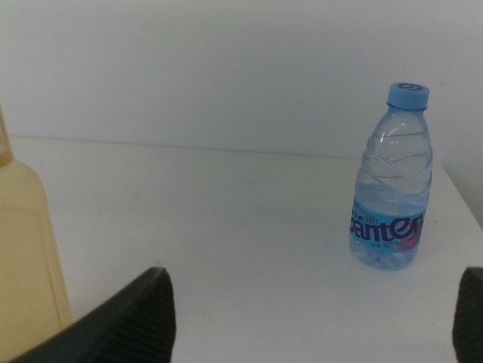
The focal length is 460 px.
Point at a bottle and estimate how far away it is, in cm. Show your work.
Location: (394, 175)
Edges: (380, 269), (408, 83)
Span in pixels = sqrt((408 - 380)**2 + (269 - 83)**2) = 188 px
Physical span ~ 16.1 cm
Depth = focal length * physical span / span in pixels = 460 * 16.1 / 188 = 39.4 cm
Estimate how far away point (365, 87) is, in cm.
59.5
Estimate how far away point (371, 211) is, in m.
0.387
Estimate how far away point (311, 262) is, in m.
0.421
